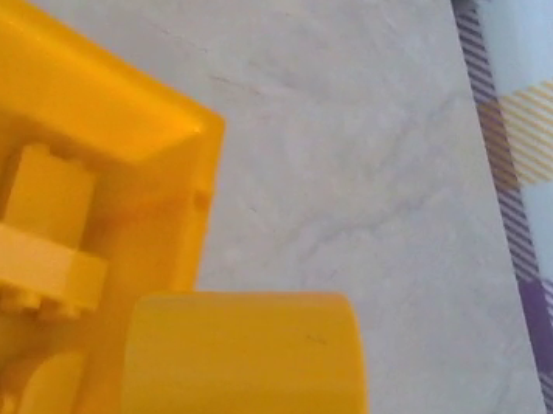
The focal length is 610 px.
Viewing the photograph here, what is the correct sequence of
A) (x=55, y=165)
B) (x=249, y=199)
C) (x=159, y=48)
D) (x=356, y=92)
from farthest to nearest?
1. (x=356, y=92)
2. (x=249, y=199)
3. (x=159, y=48)
4. (x=55, y=165)

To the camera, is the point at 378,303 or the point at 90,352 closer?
the point at 90,352

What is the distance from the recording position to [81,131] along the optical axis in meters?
0.230

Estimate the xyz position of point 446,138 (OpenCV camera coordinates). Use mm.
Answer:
(132, -53, 485)

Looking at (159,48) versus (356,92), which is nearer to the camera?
(159,48)

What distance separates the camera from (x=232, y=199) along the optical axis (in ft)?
1.058

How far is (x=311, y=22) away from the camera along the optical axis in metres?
0.399

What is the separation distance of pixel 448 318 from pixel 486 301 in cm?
5.9

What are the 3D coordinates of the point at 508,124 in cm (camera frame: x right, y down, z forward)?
(21.7, -7.7, 58.9)

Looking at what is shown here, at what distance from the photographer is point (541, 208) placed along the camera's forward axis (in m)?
0.575

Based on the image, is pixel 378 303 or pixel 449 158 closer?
pixel 378 303

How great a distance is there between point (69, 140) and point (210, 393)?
0.183 metres

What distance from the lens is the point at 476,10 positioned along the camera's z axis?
0.598 m

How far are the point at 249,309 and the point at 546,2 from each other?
56.1 cm

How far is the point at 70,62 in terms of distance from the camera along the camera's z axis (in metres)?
0.199

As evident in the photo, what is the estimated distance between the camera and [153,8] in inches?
12.32

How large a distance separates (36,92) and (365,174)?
242 mm

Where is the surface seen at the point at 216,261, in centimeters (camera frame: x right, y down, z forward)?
(-3.0, 2.8, 30.6)

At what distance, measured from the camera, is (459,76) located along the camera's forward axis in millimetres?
520

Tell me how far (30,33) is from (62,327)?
110mm

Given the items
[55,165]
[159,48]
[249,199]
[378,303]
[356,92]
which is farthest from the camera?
[356,92]

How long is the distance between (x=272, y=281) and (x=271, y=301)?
24.5 cm

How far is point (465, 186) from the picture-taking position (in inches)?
19.28
